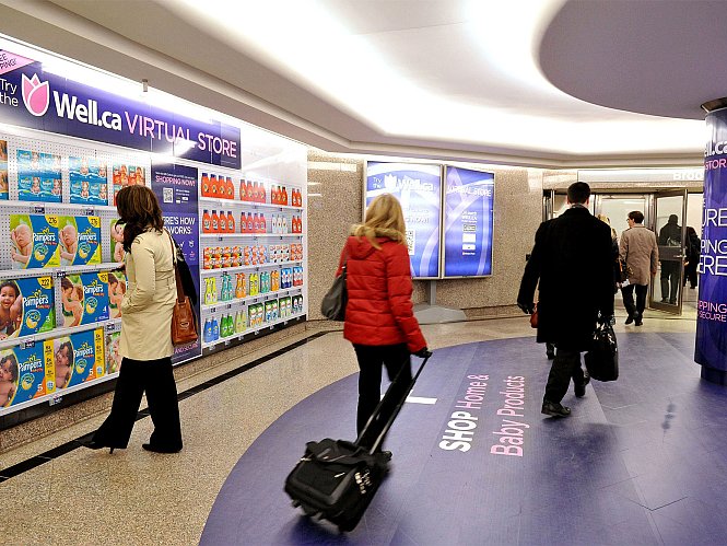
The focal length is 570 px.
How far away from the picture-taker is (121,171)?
15.1 ft

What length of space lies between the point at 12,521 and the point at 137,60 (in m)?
2.90

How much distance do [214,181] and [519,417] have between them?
3736 millimetres

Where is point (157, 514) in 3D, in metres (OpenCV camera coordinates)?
(-1.01, 1.19, 2.81)

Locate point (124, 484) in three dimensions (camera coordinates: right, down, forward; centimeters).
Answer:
(-132, 117, 316)

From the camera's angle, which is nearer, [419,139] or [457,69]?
[457,69]

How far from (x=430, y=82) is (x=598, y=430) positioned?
3.54 m

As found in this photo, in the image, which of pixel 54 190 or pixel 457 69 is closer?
pixel 54 190

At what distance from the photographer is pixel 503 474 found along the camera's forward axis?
331 cm

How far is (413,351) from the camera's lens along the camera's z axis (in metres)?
3.08

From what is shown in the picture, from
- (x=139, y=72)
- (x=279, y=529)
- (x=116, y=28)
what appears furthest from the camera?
(x=139, y=72)

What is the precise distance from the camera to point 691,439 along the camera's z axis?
3882mm

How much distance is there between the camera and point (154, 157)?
5.02 meters

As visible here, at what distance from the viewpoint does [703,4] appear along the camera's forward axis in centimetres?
287

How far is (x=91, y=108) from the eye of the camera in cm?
430

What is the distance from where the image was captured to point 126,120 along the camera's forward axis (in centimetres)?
468

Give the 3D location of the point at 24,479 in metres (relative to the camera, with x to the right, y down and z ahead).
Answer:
(-1.89, 1.16, 3.20)

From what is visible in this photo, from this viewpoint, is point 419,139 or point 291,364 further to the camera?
point 419,139

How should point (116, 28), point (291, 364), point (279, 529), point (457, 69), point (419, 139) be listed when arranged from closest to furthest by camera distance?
point (279, 529) < point (116, 28) < point (457, 69) < point (291, 364) < point (419, 139)

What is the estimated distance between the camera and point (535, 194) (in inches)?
407

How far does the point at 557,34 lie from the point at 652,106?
2.34m

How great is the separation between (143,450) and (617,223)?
1164 centimetres

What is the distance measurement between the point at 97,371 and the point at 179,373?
1102 millimetres
